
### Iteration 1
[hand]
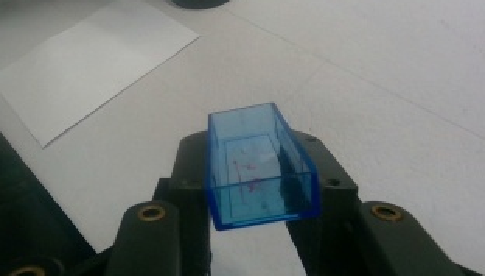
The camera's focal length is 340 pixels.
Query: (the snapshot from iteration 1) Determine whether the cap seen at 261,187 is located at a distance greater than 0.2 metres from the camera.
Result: no

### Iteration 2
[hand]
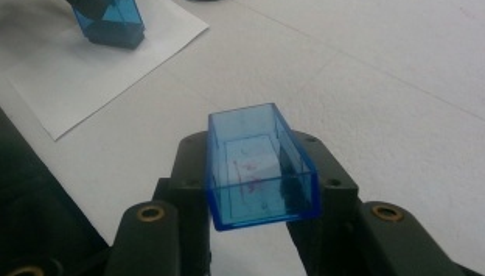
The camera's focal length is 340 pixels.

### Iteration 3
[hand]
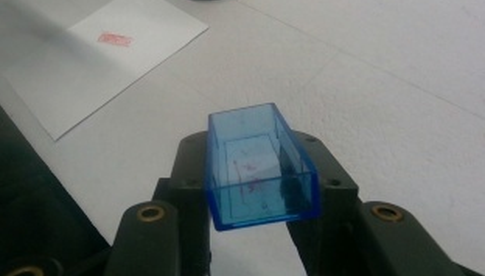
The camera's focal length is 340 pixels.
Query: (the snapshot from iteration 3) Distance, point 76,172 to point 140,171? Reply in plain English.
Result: Around 0.044 metres.
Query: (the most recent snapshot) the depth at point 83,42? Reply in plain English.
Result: 0.281 metres or so.
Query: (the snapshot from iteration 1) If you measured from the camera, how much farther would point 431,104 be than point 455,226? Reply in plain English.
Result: The gap is 0.044 metres.
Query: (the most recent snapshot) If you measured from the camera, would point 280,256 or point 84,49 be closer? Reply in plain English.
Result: The nearer one is point 280,256.
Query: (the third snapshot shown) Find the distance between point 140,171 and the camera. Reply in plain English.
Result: It's roughly 0.209 metres from the lens.
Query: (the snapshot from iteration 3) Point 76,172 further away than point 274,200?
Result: yes
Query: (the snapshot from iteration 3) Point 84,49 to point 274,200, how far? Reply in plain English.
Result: Approximately 0.261 metres.
